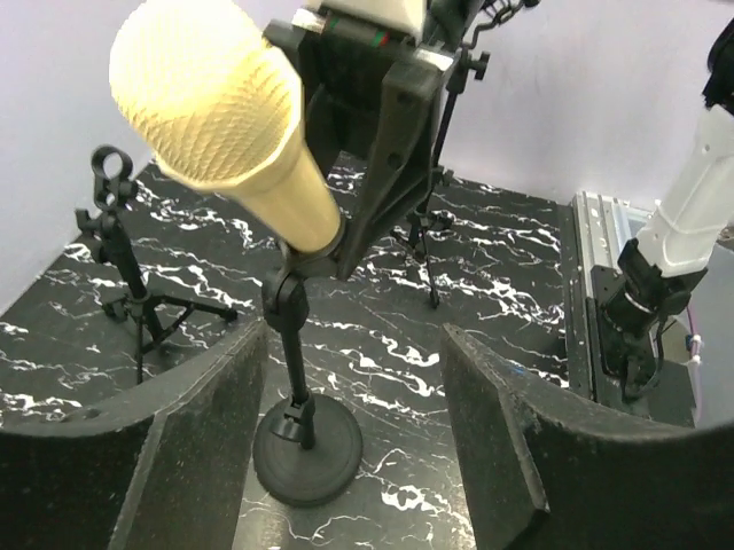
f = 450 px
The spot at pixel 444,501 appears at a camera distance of 46.2 cm.
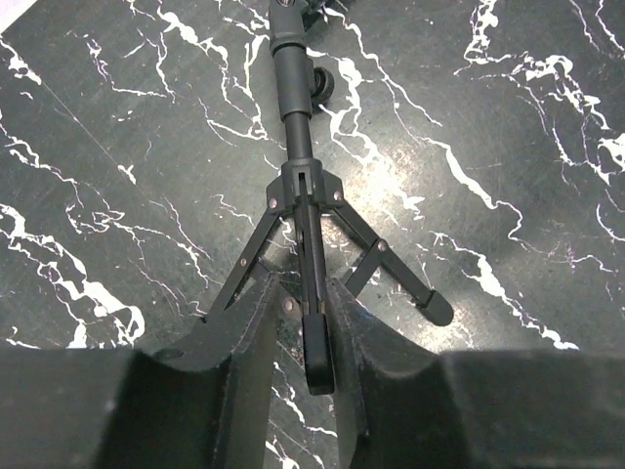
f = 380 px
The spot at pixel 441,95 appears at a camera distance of 25.1 cm.
